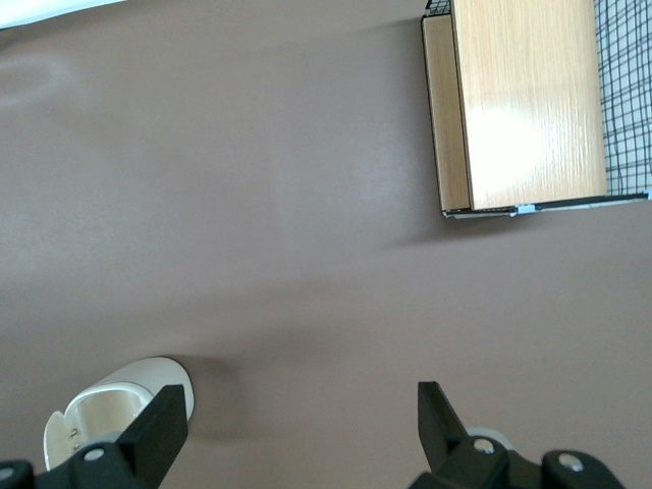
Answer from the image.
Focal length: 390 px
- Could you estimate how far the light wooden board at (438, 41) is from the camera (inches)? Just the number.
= 22.8
